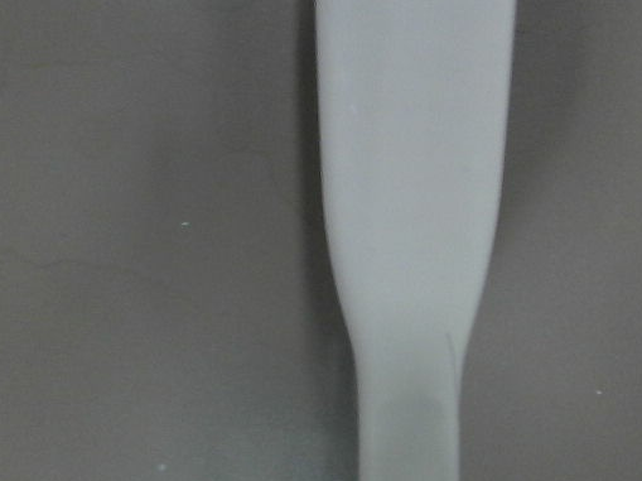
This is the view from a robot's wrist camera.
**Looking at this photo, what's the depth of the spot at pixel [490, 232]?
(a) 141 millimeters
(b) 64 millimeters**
a

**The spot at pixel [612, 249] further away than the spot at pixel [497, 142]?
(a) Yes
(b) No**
a

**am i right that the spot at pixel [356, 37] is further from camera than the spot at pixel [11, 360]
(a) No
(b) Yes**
a

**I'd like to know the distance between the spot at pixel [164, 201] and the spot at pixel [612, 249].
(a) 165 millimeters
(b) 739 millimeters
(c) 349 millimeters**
a

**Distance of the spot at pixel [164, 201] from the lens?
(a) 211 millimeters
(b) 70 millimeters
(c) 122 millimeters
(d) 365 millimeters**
a

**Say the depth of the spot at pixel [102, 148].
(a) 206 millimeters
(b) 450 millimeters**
a

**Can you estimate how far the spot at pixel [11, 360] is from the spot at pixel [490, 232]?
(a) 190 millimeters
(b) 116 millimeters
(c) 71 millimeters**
a

